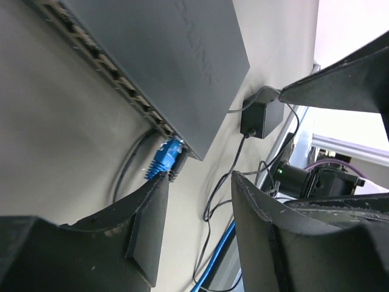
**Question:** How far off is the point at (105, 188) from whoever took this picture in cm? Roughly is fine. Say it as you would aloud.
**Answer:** fifteen centimetres

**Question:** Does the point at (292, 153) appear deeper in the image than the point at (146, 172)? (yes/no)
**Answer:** yes

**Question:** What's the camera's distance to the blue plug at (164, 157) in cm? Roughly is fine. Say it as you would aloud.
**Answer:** sixteen centimetres

